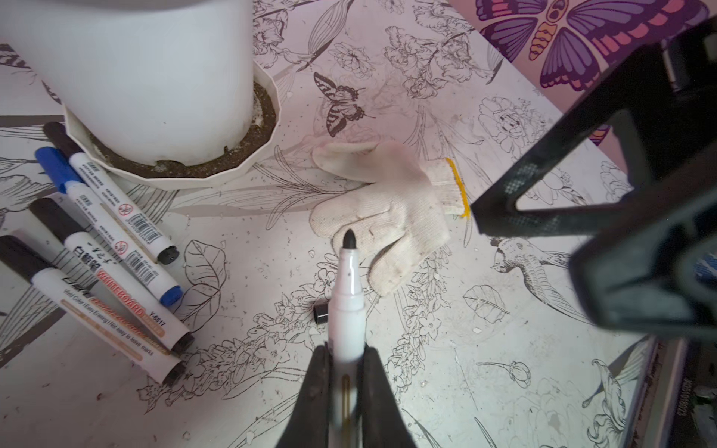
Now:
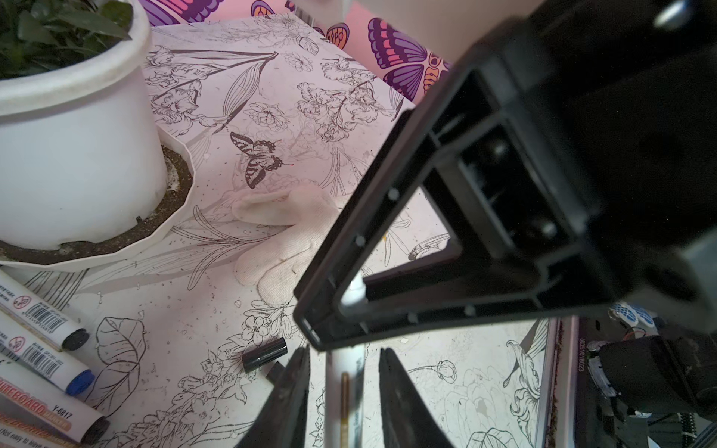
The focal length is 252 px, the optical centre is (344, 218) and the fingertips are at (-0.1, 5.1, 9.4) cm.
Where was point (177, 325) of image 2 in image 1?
[254, 262]
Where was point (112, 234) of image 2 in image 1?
[202, 159]
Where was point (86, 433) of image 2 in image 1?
[176, 343]
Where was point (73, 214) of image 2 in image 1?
[173, 131]
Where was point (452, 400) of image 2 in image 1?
[522, 405]
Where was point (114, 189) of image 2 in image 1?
[211, 110]
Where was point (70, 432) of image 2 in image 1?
[163, 339]
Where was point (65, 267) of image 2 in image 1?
[161, 184]
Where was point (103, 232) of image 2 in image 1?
[195, 156]
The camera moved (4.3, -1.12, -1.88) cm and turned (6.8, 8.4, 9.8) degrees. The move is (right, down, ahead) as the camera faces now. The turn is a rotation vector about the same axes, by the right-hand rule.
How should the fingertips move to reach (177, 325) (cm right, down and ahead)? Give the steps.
Match in image 1: (254, 262)
Lens distortion: small
Corrected for the turn = (254, 262) rotated by (-6.8, -8.4, -9.8) degrees = (219, 317)
Shift in x = 219 - 177 = 42 px
Pixels from centre = 219 - 344 = -125 px
Depth = (focal length * move right - pixels from centre * move ahead) / shift = (252 * 4.3 - (-125) * (-1.88)) / 42 = (1083.6 - 235) / 42 = 848.6 / 42 = 20.2 cm
Right of the camera ≈ -13.4 cm
Down from the camera ≈ 8.0 cm
Offset = (right, down, depth) - fingertips = (-13.4, 8.0, 20.2) - (-0.1, 5.1, 9.4) = (-13.3, 2.9, 10.8) cm
Between the fingers? no
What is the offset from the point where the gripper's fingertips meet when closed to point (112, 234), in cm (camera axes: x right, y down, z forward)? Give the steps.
Match in image 1: (202, 159)
Lens distortion: small
Corrected for the turn = (202, 159) rotated by (-6.8, -8.4, -9.8) degrees = (145, 216)
Shift in x = 145 - 112 = 33 px
Pixels from centre = 145 - 344 = -199 px
Depth = (focal length * move right - pixels from centre * move ahead) / shift = (252 * 4.3 - (-199) * (-1.88)) / 33 = (1083.6 - 374.12) / 33 = 709.48 / 33 = 21.5 cm
Right of the camera ≈ -19.8 cm
Down from the camera ≈ 1.2 cm
Offset = (right, down, depth) - fingertips = (-19.8, 1.2, 21.5) - (-0.1, 5.1, 9.4) = (-19.7, -3.9, 12.1) cm
Between the fingers? no
